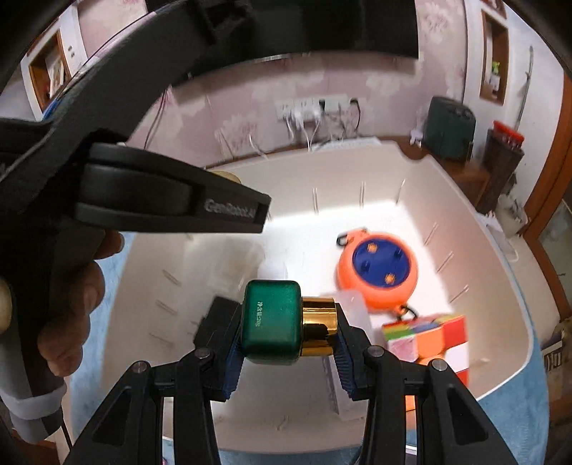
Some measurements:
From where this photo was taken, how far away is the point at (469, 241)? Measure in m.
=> 0.142 m.
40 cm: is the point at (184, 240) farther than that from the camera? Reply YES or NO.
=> NO.
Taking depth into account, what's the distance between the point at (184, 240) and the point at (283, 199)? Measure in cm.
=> 13.9 cm.
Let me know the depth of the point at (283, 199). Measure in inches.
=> 10.0 in.
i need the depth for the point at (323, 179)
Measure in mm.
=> 234 mm.
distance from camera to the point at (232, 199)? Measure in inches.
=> 2.8 in.
